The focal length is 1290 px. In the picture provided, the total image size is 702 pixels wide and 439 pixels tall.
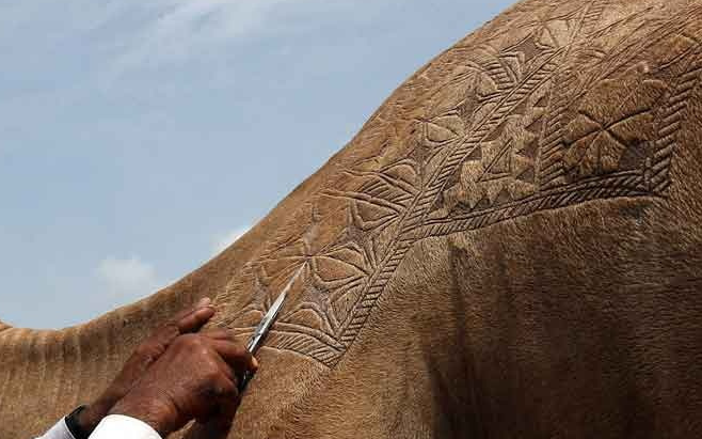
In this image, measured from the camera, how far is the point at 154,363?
315 cm

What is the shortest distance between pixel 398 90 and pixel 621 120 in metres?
1.03

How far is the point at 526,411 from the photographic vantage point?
2.76 metres

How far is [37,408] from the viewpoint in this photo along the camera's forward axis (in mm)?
4131

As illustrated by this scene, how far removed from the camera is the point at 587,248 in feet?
8.86

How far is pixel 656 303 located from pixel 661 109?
0.41 m

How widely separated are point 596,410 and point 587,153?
0.55 m

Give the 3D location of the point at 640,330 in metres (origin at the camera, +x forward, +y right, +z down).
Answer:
(2.59, 0.57, 0.22)

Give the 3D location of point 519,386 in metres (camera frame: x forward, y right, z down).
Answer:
(2.77, 0.36, 0.35)

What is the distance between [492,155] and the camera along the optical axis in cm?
304

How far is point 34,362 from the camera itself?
4364 mm

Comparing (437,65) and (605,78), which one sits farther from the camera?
(437,65)

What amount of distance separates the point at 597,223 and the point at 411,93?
1025 mm

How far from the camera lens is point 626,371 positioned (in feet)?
8.56

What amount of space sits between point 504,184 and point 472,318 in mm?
321

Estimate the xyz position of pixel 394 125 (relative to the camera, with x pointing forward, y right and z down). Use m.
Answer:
(3.51, 0.11, -0.25)

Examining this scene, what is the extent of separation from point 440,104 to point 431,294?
64 cm

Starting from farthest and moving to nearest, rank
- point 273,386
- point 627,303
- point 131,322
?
point 131,322 > point 273,386 > point 627,303

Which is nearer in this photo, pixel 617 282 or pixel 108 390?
pixel 617 282

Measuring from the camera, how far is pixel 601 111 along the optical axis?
9.32ft

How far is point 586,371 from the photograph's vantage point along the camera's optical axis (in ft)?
8.73

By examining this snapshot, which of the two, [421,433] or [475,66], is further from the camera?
[475,66]

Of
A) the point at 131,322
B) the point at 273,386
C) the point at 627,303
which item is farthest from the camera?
the point at 131,322
